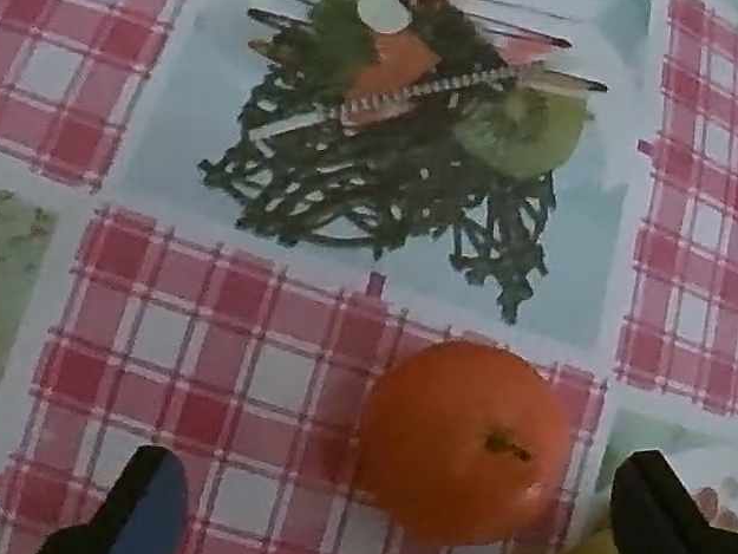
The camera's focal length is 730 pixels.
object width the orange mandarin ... 0.039m
